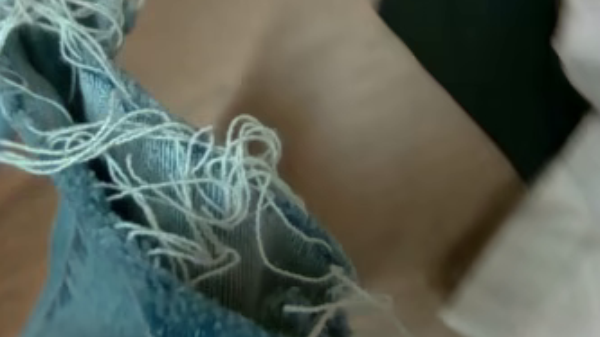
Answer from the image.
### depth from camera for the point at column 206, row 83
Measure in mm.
284

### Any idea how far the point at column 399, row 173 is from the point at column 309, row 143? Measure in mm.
44

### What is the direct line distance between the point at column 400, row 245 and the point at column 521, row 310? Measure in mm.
57

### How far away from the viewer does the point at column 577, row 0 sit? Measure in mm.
198

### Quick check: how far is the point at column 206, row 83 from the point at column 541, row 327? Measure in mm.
182

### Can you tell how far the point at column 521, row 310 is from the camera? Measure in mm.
249

